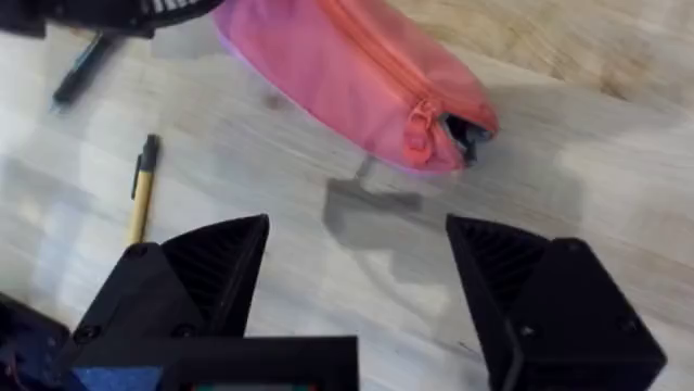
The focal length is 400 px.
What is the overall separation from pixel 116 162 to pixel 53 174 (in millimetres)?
76

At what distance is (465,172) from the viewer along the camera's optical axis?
0.305m

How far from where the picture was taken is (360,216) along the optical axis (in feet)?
1.079

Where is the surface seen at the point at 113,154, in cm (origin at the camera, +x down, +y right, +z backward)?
(-3.3, -22.4, -37.1)

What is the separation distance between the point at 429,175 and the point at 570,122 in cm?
10.6

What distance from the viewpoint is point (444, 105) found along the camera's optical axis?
22.0cm

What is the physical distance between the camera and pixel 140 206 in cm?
36.5

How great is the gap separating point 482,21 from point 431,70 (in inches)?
3.78

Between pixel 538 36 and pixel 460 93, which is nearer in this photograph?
pixel 460 93

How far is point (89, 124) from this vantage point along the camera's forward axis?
37.2 cm

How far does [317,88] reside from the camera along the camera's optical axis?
0.885 feet

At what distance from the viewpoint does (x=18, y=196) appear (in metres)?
0.404

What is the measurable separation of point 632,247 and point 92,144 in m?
0.465

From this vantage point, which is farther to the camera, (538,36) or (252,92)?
(252,92)

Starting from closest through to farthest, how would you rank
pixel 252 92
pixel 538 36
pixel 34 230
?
pixel 538 36 → pixel 252 92 → pixel 34 230

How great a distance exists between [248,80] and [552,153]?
24.5cm

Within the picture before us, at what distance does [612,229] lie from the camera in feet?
0.947

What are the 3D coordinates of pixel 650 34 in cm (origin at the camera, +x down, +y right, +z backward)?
(-10.5, 20.0, -26.5)

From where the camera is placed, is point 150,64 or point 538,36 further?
point 150,64

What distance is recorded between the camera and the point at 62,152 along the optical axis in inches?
15.09

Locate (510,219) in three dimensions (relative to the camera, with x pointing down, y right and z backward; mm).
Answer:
(23, 121, -303)

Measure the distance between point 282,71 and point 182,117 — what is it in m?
0.125

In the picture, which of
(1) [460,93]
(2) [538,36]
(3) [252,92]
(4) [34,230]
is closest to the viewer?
(1) [460,93]
